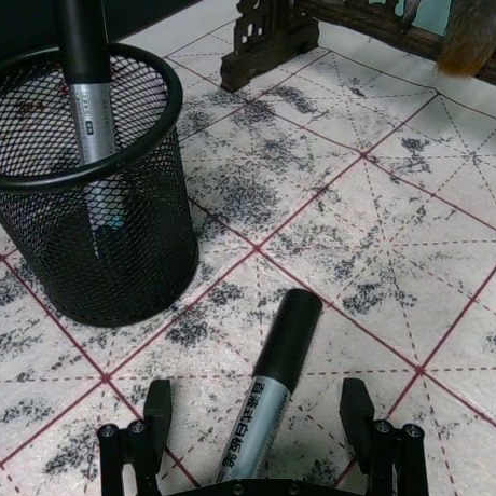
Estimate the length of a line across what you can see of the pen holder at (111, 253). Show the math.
Physical size ≈ 12.2 cm
Opposite edges: (49, 49), (77, 320)
Size in the image = √((77 − 49)² + (320 − 49)²) = 272 px
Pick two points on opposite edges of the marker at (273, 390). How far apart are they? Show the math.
Physical size ≈ 1.6 cm
Opposite edges: (252, 383), (289, 396)
Size in the image = √((289 − 252)² + (396 − 383)²) = 39 px
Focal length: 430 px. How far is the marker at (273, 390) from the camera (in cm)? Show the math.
Distance from the camera = focal length × physical size / size in the image = 430 × 1.6 / 39 = 17.6 cm
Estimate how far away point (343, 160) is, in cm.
27.5
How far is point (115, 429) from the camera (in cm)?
13.7
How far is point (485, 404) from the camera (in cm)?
18.0
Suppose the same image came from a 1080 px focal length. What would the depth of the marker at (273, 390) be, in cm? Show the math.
Distance from the camera = focal length × physical size / size in the image = 1080 × 1.6 / 39 = 44.3 cm
